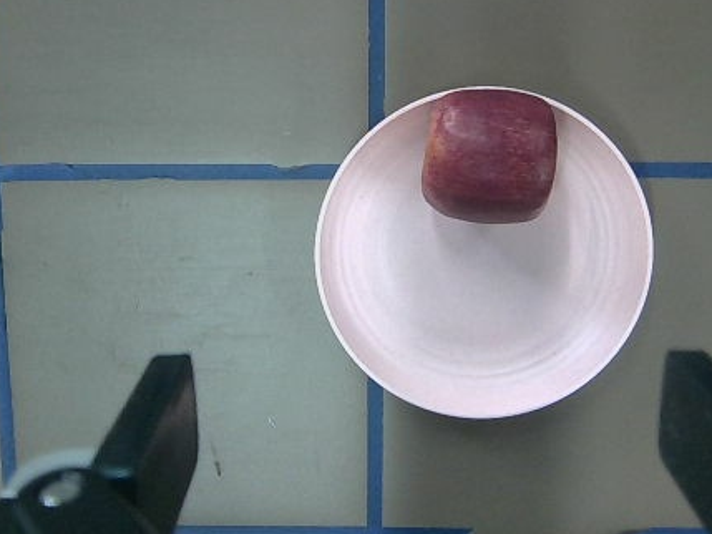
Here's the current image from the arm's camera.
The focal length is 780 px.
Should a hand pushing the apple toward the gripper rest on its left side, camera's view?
No
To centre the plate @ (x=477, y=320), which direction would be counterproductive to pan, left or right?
Left
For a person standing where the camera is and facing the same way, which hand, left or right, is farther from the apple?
Left
